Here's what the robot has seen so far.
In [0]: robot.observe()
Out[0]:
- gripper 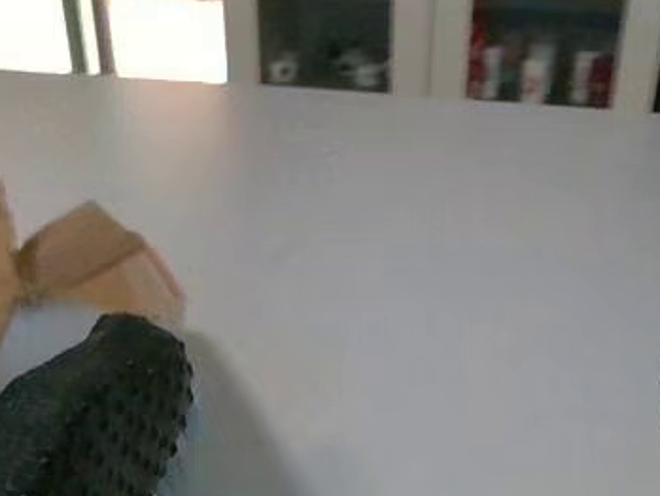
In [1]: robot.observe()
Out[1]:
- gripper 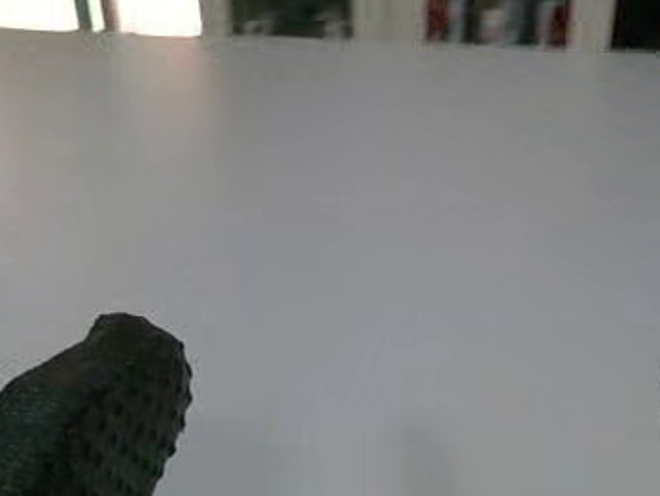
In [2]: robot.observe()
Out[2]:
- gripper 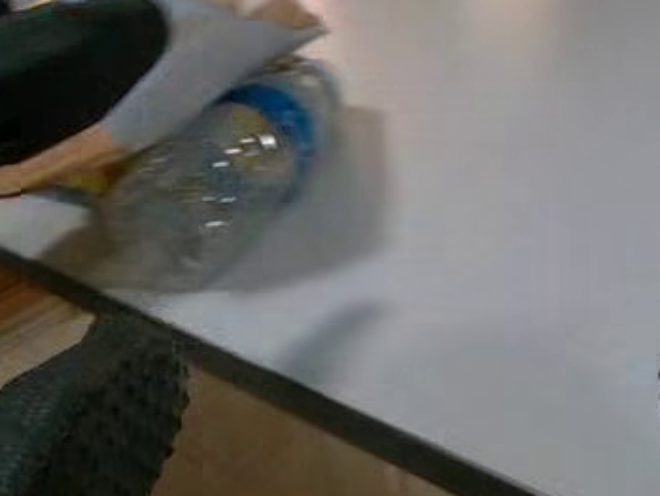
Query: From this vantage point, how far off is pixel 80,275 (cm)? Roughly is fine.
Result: Depth: 29cm.
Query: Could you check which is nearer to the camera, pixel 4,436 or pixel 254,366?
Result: Pixel 4,436 is nearer the lens.
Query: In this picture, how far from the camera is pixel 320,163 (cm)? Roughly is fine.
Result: Around 33cm.
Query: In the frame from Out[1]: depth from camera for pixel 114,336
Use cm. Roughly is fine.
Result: The camera is 9cm from pixel 114,336.
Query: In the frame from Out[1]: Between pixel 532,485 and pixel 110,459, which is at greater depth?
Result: Looks like pixel 532,485.
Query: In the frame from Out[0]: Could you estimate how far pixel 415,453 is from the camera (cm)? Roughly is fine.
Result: That's 25cm.
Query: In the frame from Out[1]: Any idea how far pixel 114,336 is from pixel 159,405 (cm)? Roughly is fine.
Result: Looks like 1cm.
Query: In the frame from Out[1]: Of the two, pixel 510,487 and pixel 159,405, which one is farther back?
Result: Pixel 510,487, I'd say.
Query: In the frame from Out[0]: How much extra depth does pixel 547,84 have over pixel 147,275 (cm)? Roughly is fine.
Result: by 91cm
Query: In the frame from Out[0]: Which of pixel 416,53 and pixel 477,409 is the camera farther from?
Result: Pixel 416,53 lies farther out.
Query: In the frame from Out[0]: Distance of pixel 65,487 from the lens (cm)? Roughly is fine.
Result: Maybe 7cm.
